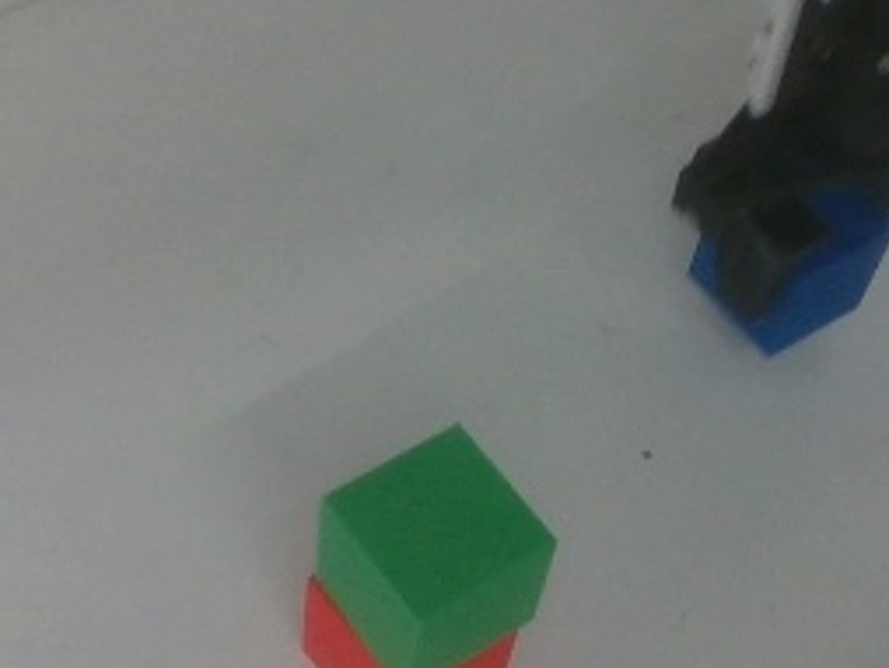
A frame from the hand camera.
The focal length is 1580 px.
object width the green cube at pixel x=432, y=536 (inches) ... 2.6
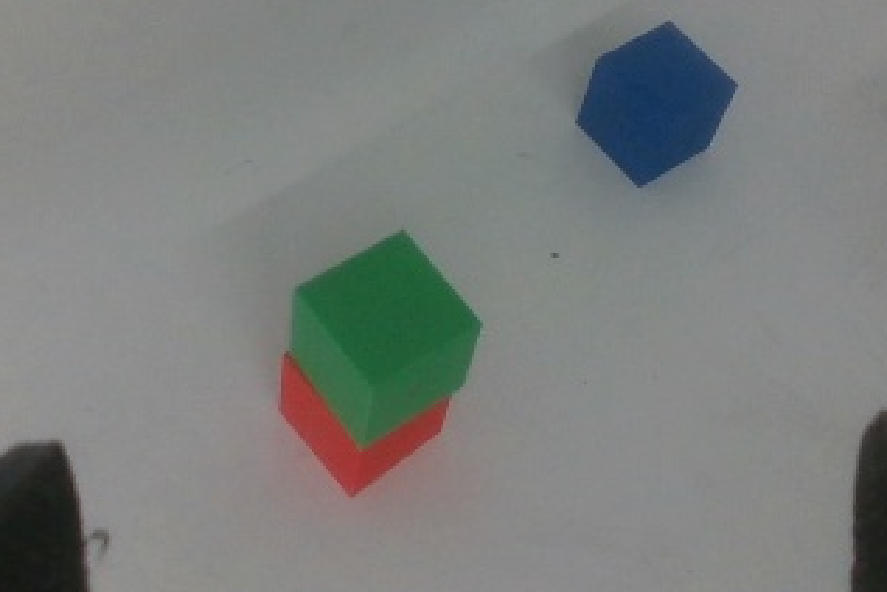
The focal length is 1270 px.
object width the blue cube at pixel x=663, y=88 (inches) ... 2.8
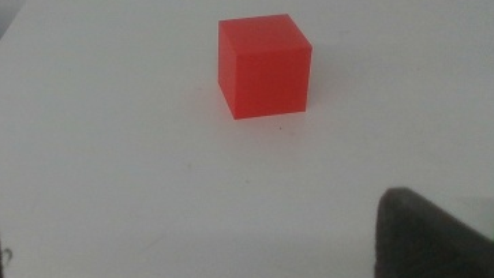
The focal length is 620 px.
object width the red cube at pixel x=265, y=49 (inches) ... 2.4
